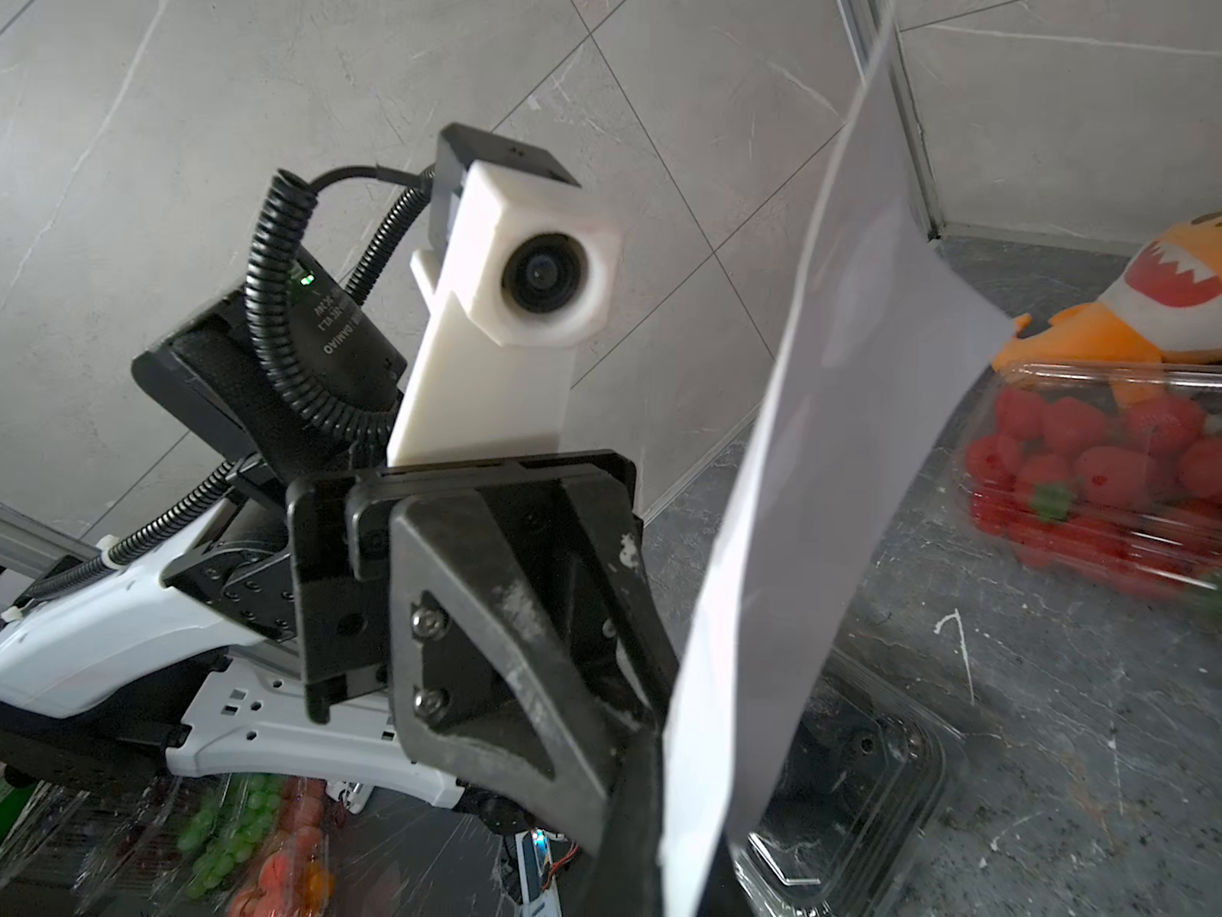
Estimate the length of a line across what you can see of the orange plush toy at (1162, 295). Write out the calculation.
True span ≈ 9.5 cm
Edge pixels: (1149, 243), (1179, 362)
Span in pixels = √((1179 − 1149)² + (362 − 243)²) = 123 px
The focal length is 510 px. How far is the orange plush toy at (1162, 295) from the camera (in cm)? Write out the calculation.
Distance from the camera = focal length × true span / span in pixels = 510 × 9.5 / 123 = 39.4 cm
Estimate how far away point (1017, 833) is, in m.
0.32
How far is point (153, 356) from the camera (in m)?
0.16
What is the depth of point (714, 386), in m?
0.74
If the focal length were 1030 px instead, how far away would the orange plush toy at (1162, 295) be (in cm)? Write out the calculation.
Distance from the camera = focal length × true span / span in pixels = 1030 × 9.5 / 123 = 79.6 cm
